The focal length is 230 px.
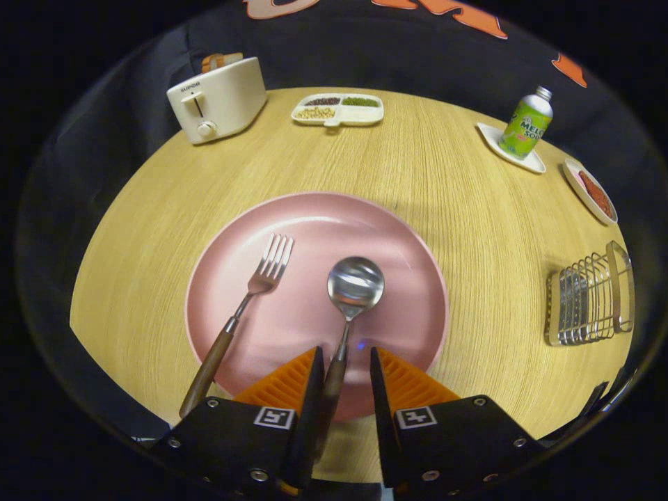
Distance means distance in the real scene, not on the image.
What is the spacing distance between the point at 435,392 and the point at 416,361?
0.211 feet

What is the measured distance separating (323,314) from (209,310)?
9.9 centimetres

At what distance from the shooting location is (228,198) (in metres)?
0.24

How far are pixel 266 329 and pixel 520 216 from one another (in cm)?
32.2

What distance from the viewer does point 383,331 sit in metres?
0.16

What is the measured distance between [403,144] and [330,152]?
0.11 meters

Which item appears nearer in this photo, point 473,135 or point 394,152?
point 394,152

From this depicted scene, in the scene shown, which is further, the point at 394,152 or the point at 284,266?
the point at 394,152

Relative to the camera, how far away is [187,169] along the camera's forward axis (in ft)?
0.94

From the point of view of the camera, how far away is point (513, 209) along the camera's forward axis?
0.23m

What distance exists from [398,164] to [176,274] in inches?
11.62

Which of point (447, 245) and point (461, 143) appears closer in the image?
point (447, 245)

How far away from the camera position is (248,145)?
30.5 centimetres

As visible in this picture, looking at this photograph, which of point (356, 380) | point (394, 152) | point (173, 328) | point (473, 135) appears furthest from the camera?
point (473, 135)

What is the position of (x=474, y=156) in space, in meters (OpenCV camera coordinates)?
(0.219, -0.176, 0.282)

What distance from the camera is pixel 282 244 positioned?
0.656 feet

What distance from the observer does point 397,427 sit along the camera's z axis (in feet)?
0.17

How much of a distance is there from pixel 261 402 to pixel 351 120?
1.266ft

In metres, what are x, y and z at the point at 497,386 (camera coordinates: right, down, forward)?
(0.142, 0.136, 0.124)

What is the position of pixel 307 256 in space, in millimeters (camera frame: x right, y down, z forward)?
(-23, 6, 195)

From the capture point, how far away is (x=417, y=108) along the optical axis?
0.38m

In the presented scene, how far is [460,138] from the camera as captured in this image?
0.31m

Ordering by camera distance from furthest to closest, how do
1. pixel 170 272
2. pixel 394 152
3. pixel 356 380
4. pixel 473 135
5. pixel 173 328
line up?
pixel 473 135, pixel 394 152, pixel 170 272, pixel 173 328, pixel 356 380
